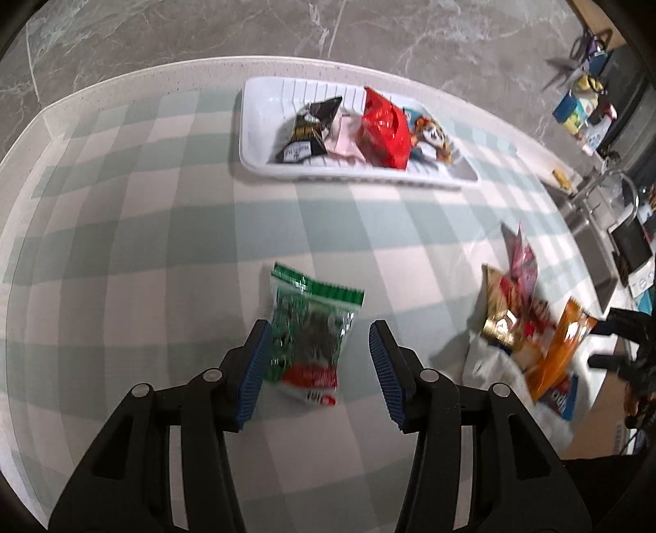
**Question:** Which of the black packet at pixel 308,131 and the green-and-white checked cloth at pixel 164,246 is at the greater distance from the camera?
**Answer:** The black packet is the farther one.

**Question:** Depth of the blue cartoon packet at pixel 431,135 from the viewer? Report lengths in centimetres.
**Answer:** Somewhere near 27.0 centimetres.

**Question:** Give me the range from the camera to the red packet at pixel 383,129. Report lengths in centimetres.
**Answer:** Its depth is about 24.0 centimetres.

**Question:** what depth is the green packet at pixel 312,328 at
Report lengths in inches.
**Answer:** That's 6.3 inches.

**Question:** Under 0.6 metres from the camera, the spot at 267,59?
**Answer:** yes

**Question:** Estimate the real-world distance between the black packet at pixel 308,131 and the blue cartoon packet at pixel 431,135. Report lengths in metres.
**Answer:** Best guess: 0.168 metres.

